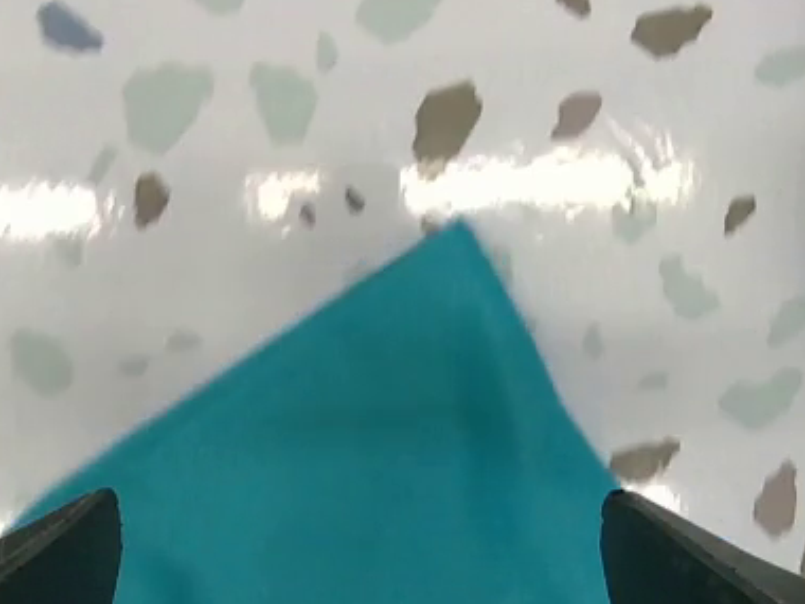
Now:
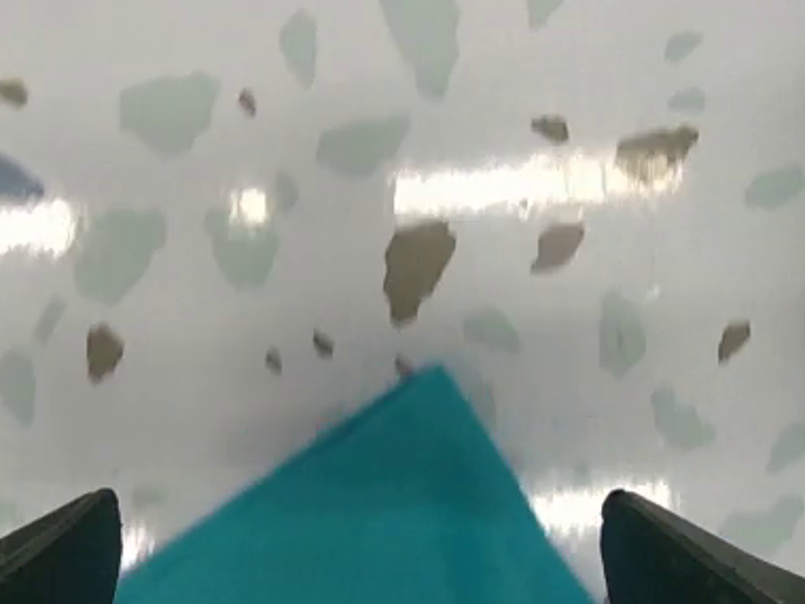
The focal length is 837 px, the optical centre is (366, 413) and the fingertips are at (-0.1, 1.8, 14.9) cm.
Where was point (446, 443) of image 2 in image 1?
[467, 303]
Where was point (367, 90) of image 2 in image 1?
out of view
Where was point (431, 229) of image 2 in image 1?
[459, 93]
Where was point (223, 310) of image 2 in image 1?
[264, 162]
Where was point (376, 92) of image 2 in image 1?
out of view
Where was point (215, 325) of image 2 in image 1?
[254, 179]
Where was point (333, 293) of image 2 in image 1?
[366, 152]
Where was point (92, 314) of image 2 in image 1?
[142, 163]
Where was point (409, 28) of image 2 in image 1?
out of view
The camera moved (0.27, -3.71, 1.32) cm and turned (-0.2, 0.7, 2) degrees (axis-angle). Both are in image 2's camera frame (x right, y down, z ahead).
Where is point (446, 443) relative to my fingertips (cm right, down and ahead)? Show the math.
Match in image 1: (467, 303)
Lens distortion: small
Without the rotation = (467, 303) rotated by (0.2, -0.7, -2) degrees = (453, 297)
Disparity in y = 297 − 443 = -146 px
Pixels from centre = 297 − 413 = -116 px
Depth = (focal length × move down − pixels from centre × move ahead) ÷ disparity = (837 × (-3.71) − (-116) × 1.32) ÷ (-146) = (-3105.27 − (-153.12)) ÷ (-146) = -2952.15 ÷ (-146) = 20.2 cm
Right of the camera = (x − centre x) × depth ÷ focal length = (446 − 366) × 20.2 ÷ 837 = 1.9 cm
Down from the camera = (y − centre y) × depth ÷ focal length = (443 − 413) × 20.2 ÷ 837 = 0.7 cm
Offset = (right, down, depth) − fingertips = (1.9, 0.7, 20.2) − (-0.1, 1.8, 14.9) = (2.0, -1.1, 5.3) cm
Between the fingers? no
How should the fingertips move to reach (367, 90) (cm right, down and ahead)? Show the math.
Match in image 1: out of view, so can't triangulate
Estimated depth ≈ 18.0 cm
Right of the camera = (x − centre x) × depth ÷ focal length = (367 − 366) × 18.0 ÷ 837 = 0.0 cm
Down from the camera = (y − centre y) × depth ÷ focal length = (90 − 413) × 18.0 ÷ 837 = -6.9 cm
Offset = (right, down, depth) − fingertips = (0.0, -6.9, 18.0) − (-0.1, 1.8, 14.9) = (0.1, -8.7, 3.1) cm
Between the fingers? no
